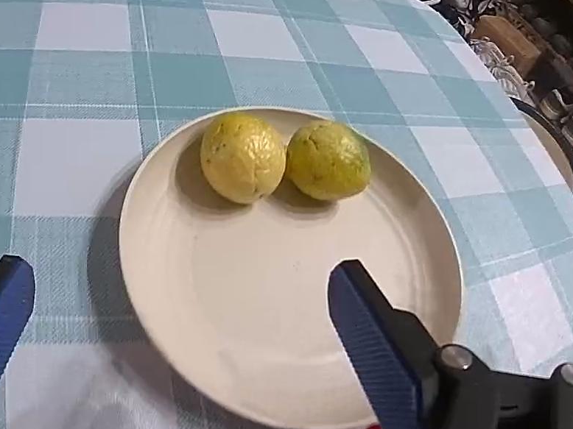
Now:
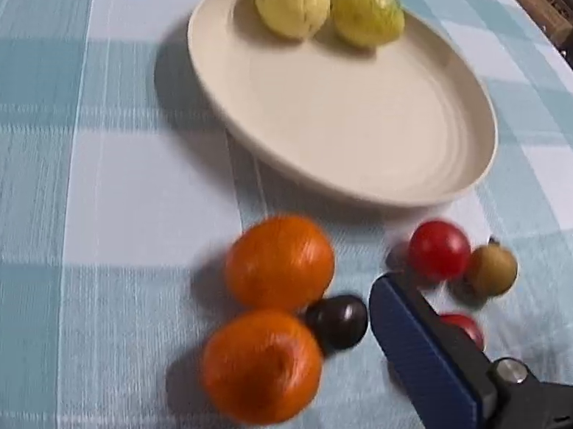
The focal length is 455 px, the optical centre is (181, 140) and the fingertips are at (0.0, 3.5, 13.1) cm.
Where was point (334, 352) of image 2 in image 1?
out of view
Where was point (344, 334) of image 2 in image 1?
out of view
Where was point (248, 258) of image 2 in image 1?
out of view
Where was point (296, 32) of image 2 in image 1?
[246, 199]
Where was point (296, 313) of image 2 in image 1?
out of view
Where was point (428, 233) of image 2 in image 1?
out of view
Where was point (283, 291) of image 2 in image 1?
out of view
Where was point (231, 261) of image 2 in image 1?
out of view
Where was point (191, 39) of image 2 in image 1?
[124, 233]
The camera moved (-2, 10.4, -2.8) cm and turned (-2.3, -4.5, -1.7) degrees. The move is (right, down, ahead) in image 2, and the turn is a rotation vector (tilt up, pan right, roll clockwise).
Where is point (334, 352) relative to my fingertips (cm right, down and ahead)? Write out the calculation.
In image 1: out of view, so can't triangulate
Depth by eye ≈ 18.6 cm
Right of the camera ≈ 7.1 cm
Down from the camera ≈ 9.8 cm
Offset = (right, down, depth) - fingertips = (7.1, 9.8, 18.6) - (0.0, 3.5, 13.1) = (7.1, 6.3, 5.5) cm
Between the fingers? no
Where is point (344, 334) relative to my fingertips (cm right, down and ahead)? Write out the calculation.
In image 1: out of view, so can't triangulate
Depth by eye ≈ 17.3 cm
Right of the camera ≈ 7.0 cm
Down from the camera ≈ 8.3 cm
Offset = (right, down, depth) - fingertips = (7.0, 8.3, 17.3) - (0.0, 3.5, 13.1) = (7.0, 4.8, 4.2) cm
Between the fingers? no
